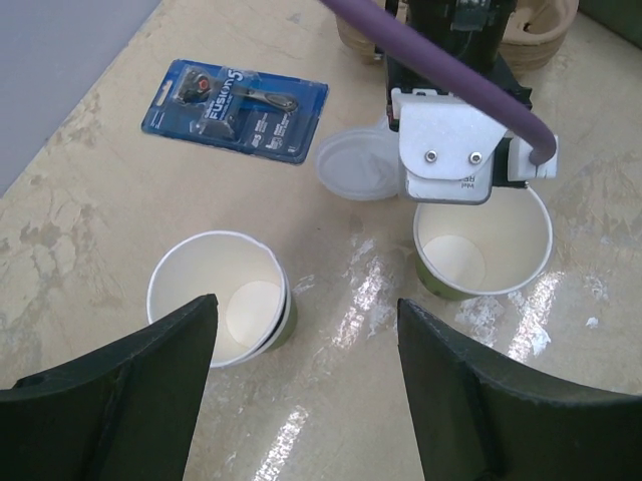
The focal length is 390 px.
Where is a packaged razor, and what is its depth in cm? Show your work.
Pixel: (236, 109)
Edge pixels: (225, 148), (242, 71)
Size in pixels = sqrt((242 - 225)^2 + (148 - 71)^2) = 79 px
Real size ≈ 8.6 cm
Depth = focal length * real size / size in pixels = 390 * 8.6 / 79 = 42.5 cm
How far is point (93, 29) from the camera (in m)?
0.45
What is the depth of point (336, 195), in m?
0.39
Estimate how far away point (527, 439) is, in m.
0.06
